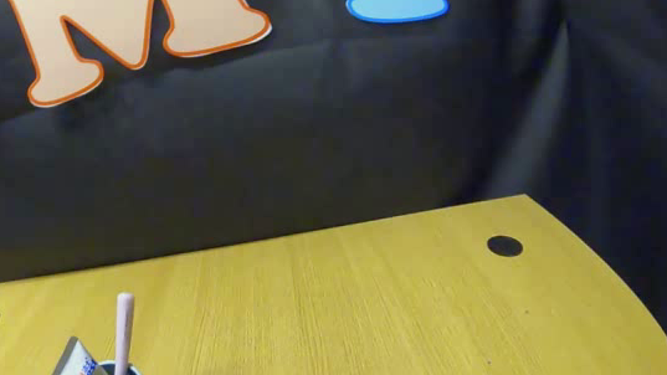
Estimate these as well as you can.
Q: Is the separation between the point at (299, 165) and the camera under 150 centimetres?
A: yes
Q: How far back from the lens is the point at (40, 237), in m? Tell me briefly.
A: The camera sees the point at (40, 237) at a depth of 0.597 metres.
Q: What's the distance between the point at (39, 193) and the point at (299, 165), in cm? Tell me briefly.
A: A string stretched from the point at (39, 193) to the point at (299, 165) would measure 47.6 centimetres.
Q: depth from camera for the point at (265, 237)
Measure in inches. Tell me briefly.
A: The point at (265, 237) is at a depth of 28.8 inches.
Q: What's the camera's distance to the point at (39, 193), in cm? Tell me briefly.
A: The point at (39, 193) sits 56.7 centimetres from the camera.
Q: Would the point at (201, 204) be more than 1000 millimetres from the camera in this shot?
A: no
